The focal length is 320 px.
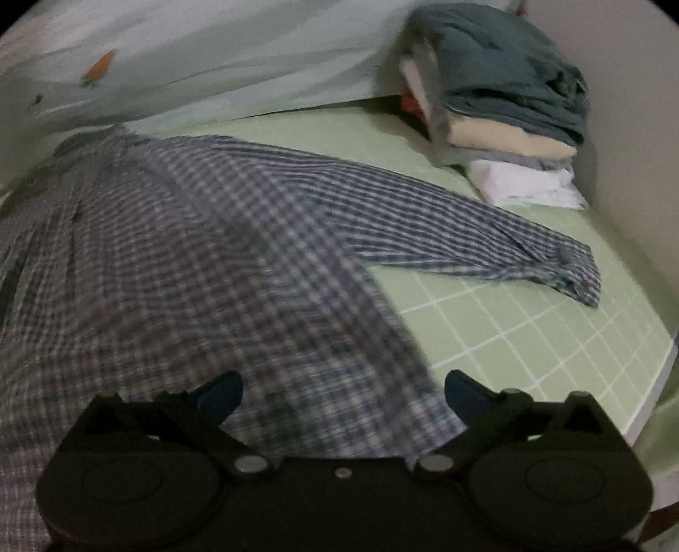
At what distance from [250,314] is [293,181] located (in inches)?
5.75

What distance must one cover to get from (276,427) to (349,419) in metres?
0.04

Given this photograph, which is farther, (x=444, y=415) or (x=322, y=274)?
(x=322, y=274)

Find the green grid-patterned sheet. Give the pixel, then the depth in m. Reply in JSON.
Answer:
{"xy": [509, 336], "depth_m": 0.212}

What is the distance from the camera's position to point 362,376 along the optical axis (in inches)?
6.92

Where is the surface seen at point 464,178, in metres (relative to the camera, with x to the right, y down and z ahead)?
(0.154, -0.145, 0.366)

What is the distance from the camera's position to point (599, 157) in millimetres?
356

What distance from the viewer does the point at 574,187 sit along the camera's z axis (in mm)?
388

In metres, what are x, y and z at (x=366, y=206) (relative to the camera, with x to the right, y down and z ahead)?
(0.018, -0.077, 0.275)

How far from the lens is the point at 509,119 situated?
307mm

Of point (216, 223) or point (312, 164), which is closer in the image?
point (216, 223)

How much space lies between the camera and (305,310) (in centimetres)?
20.2

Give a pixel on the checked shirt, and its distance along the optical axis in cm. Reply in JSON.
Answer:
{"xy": [178, 263], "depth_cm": 21.8}

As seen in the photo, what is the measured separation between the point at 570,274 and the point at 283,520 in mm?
292

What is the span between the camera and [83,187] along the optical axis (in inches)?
10.83

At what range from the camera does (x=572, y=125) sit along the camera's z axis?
0.28 metres

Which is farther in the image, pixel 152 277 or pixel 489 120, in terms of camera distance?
pixel 489 120

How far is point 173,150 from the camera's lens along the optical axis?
285 mm

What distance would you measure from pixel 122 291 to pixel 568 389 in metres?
0.34
